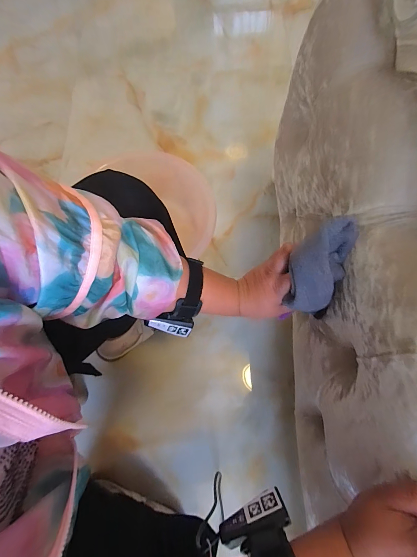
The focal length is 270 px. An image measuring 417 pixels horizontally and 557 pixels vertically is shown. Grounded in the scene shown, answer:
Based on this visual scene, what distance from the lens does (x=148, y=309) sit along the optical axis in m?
0.322

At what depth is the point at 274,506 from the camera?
267 millimetres

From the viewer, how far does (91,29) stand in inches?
43.33

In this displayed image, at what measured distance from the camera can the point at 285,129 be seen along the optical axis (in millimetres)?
543

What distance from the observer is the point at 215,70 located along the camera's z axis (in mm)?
1012

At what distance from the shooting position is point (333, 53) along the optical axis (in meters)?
0.351

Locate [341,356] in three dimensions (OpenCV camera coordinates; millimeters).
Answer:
(176, 104, 361)

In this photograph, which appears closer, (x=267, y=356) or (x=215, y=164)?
(x=267, y=356)

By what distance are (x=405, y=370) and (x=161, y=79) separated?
1.186 metres

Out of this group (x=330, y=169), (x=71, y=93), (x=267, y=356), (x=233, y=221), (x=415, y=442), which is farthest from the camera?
(x=71, y=93)

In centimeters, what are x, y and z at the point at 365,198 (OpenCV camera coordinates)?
(16.5, -8.4, 28.9)

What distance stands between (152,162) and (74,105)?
0.458 metres

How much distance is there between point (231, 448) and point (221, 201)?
67.3 cm

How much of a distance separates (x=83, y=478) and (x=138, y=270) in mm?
194

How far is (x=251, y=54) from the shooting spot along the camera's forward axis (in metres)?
1.054

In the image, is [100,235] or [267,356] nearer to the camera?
[100,235]

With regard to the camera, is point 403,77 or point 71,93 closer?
point 403,77

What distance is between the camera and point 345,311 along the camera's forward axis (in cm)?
31.4

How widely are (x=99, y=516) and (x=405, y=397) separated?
0.556 m

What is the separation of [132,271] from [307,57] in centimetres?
41.4

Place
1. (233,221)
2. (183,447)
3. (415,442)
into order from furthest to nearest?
(233,221)
(183,447)
(415,442)

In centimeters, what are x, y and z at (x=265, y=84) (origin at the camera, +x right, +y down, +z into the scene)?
(20.7, -69.8, 100.4)

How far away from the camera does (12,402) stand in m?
0.162
